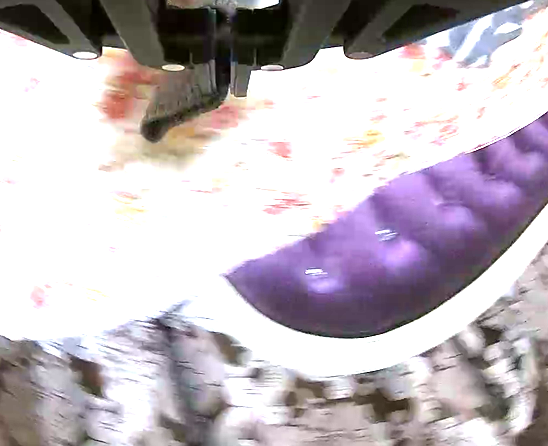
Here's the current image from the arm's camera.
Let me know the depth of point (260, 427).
about 0.433 meters
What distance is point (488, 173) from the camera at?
about 0.535 meters
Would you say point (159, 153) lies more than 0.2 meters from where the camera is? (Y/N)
Y
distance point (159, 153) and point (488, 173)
about 0.472 meters
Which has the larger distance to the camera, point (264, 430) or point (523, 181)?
point (523, 181)
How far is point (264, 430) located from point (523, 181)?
about 0.497 meters
